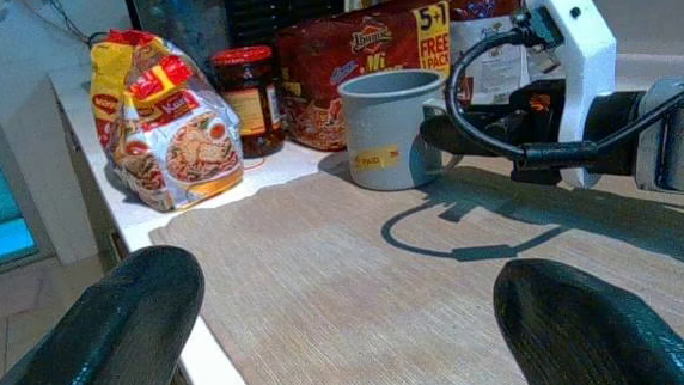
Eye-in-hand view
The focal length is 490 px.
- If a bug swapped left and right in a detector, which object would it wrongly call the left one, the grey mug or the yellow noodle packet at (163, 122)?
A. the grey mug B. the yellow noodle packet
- A.
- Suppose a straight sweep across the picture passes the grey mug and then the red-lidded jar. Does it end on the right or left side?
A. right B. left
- B.
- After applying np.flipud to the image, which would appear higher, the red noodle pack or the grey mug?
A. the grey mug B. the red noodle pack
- A.
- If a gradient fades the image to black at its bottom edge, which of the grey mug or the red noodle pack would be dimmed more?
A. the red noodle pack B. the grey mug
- B.
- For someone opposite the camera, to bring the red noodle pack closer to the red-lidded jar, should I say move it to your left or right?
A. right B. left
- A.
